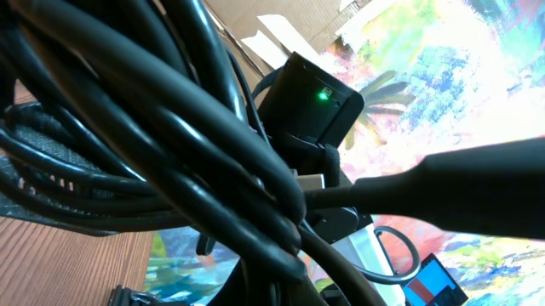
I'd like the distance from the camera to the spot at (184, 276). It's about 110.3 cm away.
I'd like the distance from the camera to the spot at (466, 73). It's about 91.8 cm away.
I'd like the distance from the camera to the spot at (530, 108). It's about 105.2 cm away.
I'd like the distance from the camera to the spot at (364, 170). It's about 104.2 cm away.
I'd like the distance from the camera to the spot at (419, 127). It's about 99.2 cm away.
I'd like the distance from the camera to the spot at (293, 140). It's about 22.2 cm away.
